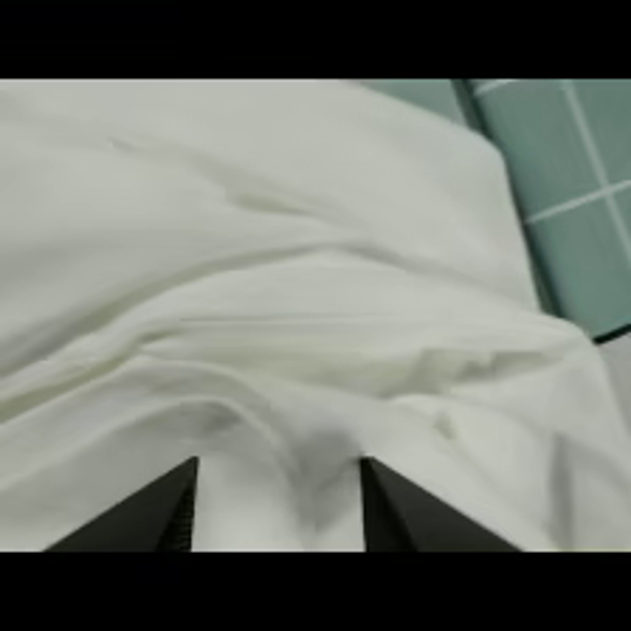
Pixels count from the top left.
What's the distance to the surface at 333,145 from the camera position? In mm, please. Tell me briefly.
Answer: Approximately 258 mm.
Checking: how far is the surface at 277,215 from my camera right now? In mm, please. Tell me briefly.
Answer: Roughly 253 mm from the viewpoint.
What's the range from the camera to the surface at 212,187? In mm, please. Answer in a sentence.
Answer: It's 253 mm away.
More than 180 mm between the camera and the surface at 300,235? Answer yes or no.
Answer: yes
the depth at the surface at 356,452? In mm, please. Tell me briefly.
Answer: About 252 mm from the camera.
